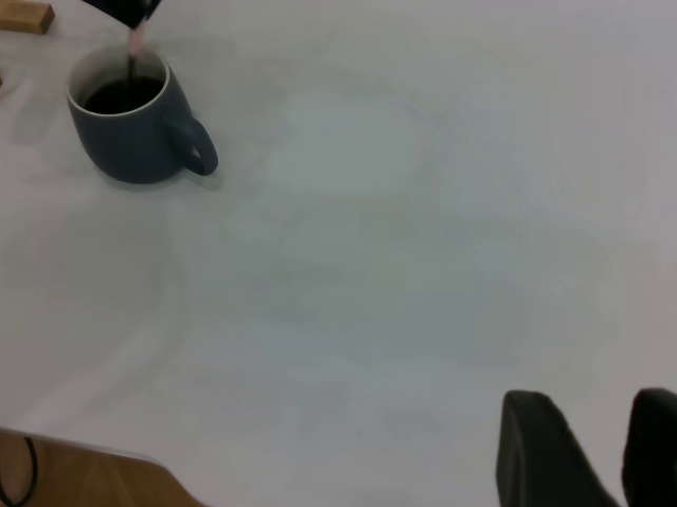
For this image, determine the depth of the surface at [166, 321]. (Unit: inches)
20.0 in.
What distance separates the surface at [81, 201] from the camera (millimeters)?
564 mm.
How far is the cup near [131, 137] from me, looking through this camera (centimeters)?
52.8 cm.
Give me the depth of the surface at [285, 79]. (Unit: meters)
0.646 m.
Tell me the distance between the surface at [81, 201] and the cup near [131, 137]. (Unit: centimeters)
8.4 cm.
